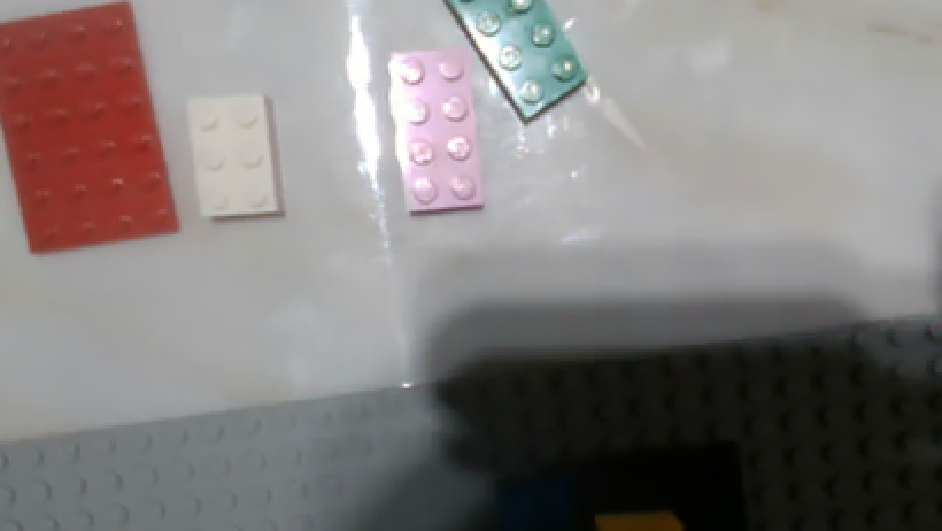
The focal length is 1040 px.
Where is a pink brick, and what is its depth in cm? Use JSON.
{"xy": [435, 120], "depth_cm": 21.7}
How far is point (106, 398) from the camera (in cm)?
23.0
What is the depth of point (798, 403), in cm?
22.8
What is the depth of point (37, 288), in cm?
22.7
